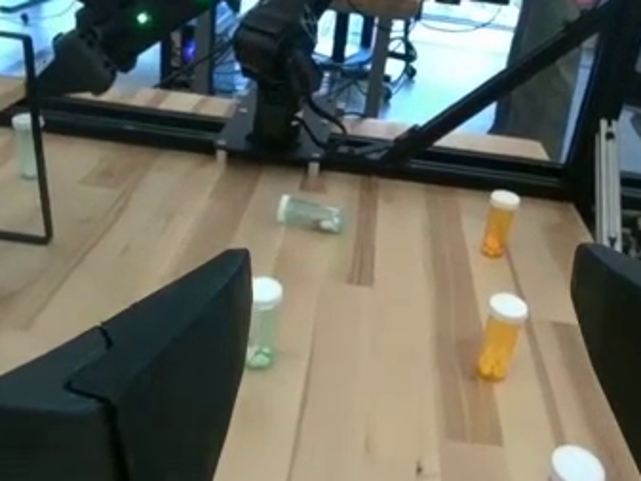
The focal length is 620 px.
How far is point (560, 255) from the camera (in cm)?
62.6
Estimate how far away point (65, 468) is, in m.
0.052
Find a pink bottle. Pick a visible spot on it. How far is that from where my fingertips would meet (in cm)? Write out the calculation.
Where the fingertips would meet: pixel (413, 275), depth ≈ 11.0 cm
Pink bottle: pixel (575, 474), depth ≈ 30.9 cm
Forward = object depth - fingertip depth = 30.9 - 11.0 = 19.9 cm
Right of the fingertips ≈ 10.1 cm
Down from the fingertips ≈ 13.6 cm
Total distance = sqrt(forward^2 + right^2 + down^2) = sqrt(19.9^2 + 10.1^2 + 13.6^2) = 26.1 cm
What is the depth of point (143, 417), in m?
0.065
